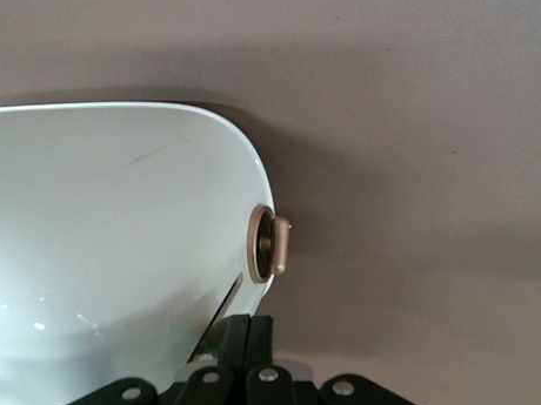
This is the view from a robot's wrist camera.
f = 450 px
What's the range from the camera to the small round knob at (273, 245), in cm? Maybe 23.1 centimeters.
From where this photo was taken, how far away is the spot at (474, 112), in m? It's about 0.220 meters away.
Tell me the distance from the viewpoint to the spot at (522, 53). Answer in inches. Approximately 8.0 inches.
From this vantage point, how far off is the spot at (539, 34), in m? I'd say 0.199 meters.
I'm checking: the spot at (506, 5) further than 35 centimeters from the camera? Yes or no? no
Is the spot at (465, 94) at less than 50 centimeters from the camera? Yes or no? yes
